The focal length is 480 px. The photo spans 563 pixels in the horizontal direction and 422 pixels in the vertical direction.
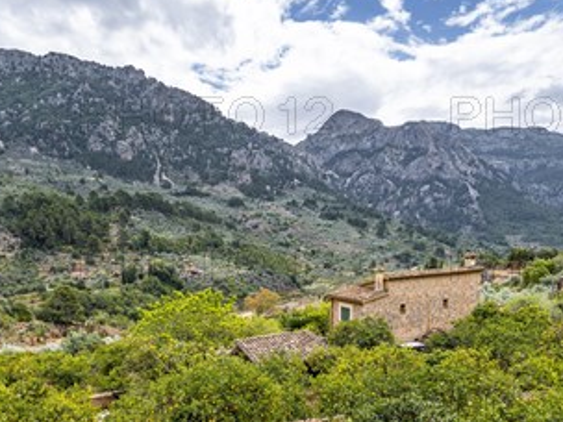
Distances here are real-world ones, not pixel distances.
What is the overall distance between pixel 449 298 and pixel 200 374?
22168 mm

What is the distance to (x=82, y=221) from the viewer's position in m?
72.8

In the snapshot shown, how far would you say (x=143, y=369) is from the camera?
17636mm

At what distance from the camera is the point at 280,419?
31.1 feet

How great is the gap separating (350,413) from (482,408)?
109 inches

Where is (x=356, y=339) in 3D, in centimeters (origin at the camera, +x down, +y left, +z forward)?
(566, -323, 2090)

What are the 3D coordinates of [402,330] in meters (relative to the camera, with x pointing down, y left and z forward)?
(6.52, -6.50, 26.05)

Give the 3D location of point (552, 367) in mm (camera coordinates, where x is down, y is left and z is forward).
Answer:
(4014, -6877, 12374)

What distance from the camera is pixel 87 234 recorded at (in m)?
71.2

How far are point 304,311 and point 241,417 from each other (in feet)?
76.1

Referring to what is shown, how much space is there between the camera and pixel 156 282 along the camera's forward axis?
59.1 metres

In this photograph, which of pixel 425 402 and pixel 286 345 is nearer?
pixel 425 402

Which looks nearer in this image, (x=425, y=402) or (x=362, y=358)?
(x=425, y=402)

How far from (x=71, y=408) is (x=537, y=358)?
11632 millimetres

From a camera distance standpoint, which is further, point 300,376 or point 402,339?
point 402,339

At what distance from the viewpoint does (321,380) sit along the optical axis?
12.0 meters

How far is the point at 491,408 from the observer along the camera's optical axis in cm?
755

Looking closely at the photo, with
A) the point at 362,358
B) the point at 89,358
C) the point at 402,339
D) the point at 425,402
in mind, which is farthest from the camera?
the point at 402,339

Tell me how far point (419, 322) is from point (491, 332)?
923 centimetres

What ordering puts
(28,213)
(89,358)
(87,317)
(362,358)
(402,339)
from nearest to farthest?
(362,358)
(89,358)
(402,339)
(87,317)
(28,213)

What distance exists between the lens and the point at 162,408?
9094 millimetres

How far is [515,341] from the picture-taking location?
16370 mm

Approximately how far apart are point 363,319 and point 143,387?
11731 millimetres
